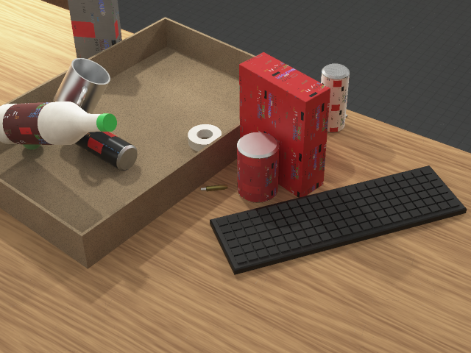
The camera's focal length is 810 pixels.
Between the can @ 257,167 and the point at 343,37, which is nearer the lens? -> the can @ 257,167
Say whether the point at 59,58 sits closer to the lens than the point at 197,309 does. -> no
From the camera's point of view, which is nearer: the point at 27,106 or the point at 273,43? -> the point at 27,106
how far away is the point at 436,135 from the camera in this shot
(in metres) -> about 3.13m
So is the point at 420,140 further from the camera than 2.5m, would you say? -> no
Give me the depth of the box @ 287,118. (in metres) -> about 1.39m
